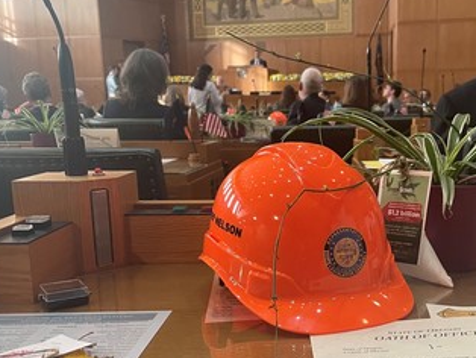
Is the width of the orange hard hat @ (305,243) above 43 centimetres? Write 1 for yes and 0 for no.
0
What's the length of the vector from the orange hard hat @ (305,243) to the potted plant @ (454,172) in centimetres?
23 centimetres
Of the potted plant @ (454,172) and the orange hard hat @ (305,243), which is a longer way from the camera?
The potted plant
